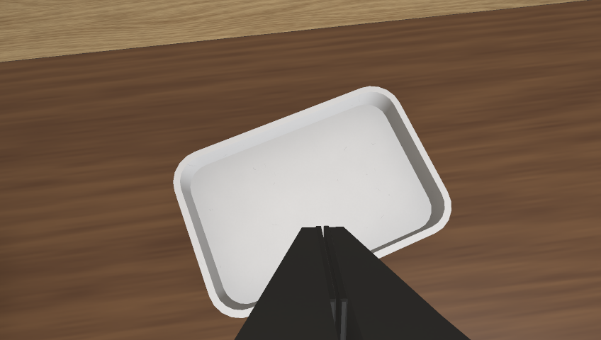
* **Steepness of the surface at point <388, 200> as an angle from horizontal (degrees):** 0°
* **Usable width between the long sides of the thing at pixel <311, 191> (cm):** 7.8 centimetres
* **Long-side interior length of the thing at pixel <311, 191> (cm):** 12.1 centimetres
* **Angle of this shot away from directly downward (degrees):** 14°
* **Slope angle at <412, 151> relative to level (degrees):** 90°
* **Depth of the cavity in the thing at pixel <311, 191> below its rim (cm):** 1.6 centimetres
